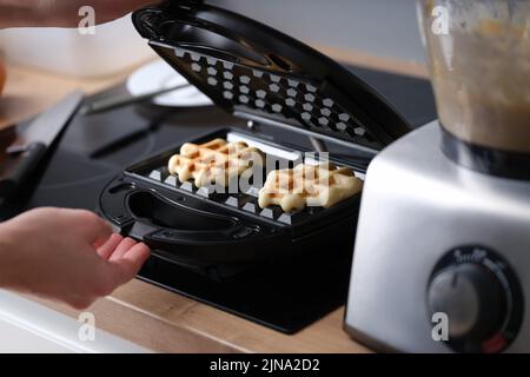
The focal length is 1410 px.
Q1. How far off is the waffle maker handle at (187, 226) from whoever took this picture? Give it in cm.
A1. 129 centimetres.

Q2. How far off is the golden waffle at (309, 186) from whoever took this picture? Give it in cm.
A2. 127 centimetres.

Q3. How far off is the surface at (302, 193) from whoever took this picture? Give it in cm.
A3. 126 centimetres.

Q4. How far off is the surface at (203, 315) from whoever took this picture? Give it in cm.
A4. 120 centimetres.

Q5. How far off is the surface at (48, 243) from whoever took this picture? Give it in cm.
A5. 114 centimetres.

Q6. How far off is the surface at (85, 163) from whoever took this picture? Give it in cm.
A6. 153 centimetres.

